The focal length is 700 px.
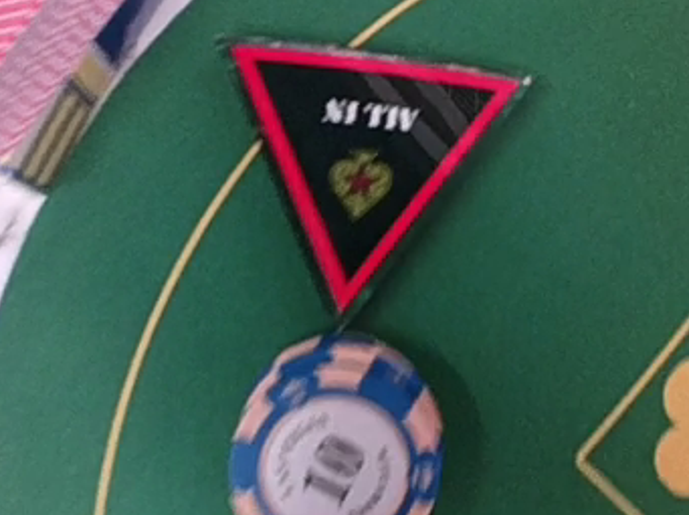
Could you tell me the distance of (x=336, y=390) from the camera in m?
0.13

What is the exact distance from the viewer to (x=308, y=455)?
126 mm

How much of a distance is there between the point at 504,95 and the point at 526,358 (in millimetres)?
56

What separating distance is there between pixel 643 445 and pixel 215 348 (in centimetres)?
9.7

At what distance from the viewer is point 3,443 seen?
0.14m

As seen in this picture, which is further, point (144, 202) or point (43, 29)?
point (144, 202)

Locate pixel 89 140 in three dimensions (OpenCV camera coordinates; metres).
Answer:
(-0.058, -0.028, 0.151)

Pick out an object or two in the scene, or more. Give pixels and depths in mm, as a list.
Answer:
- blue-and-peach chip [338, 455]: 126 mm
- triangle [362, 154]: 140 mm

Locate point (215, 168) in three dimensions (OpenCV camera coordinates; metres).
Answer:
(-0.028, -0.020, 0.150)

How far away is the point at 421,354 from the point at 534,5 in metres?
0.09

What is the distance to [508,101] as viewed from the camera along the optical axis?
0.14m

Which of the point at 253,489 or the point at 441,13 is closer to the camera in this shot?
the point at 253,489

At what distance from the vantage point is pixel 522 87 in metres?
0.14

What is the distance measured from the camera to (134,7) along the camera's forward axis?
14.7 centimetres

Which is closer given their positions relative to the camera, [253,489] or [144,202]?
[253,489]

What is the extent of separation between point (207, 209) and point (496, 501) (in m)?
0.09

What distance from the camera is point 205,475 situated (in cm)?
14.1

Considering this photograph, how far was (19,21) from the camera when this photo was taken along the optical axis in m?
0.12
